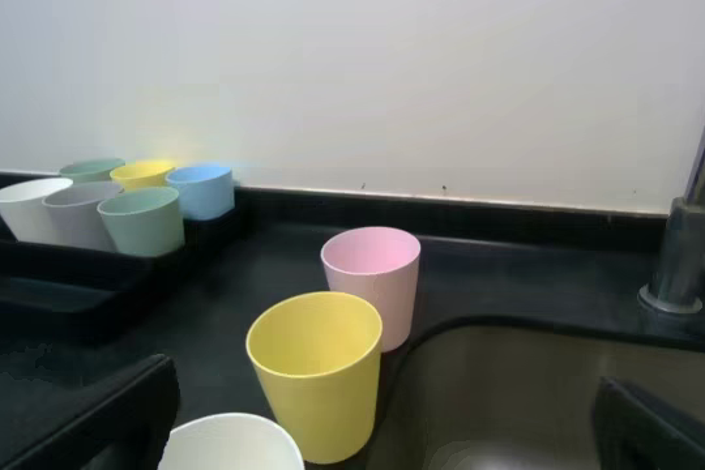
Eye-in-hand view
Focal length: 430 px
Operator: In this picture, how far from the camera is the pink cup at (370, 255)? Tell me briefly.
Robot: From where the picture was taken, the pink cup at (370, 255) is about 37.9 centimetres away.
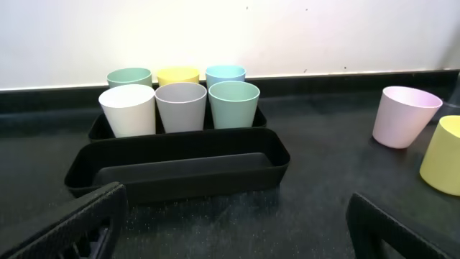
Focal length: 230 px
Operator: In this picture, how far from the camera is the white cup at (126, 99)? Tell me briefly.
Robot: From where the picture was taken, the white cup at (126, 99) is about 36.7 centimetres away.
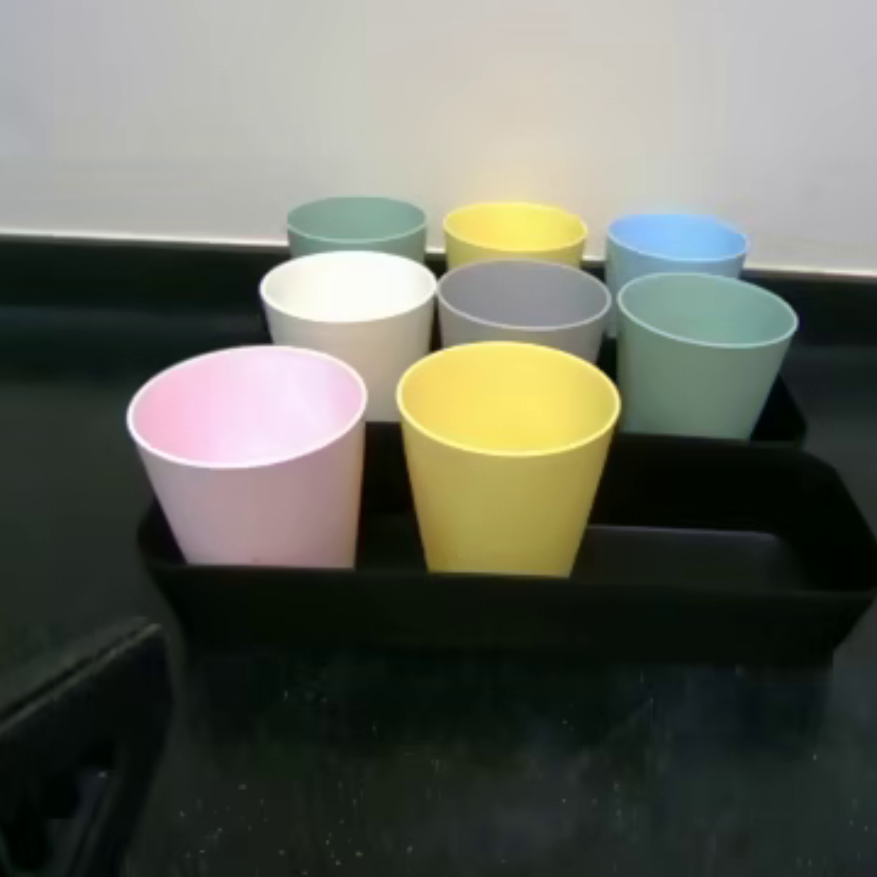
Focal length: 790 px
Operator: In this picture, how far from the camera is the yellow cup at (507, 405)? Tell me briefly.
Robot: From where the picture was taken, the yellow cup at (507, 405) is about 32.0 centimetres away.
